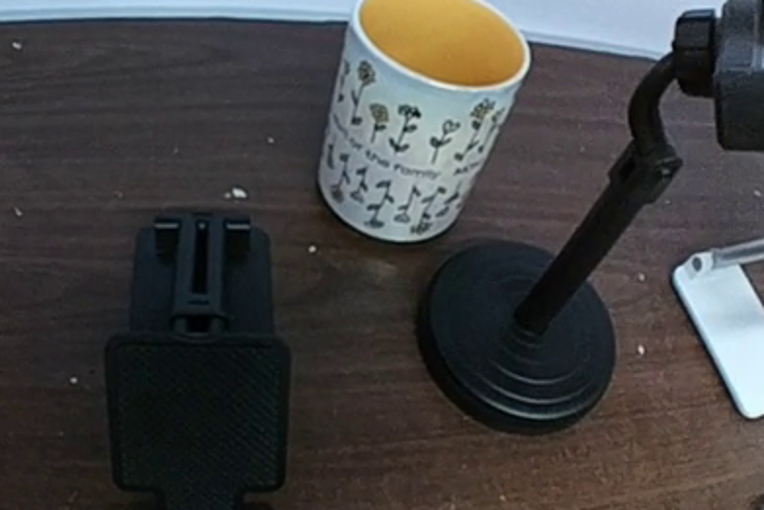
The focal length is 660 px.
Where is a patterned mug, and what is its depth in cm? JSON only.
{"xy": [419, 92], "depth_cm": 27.8}
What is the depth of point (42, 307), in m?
0.312
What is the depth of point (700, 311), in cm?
36.9
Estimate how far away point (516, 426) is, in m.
0.308
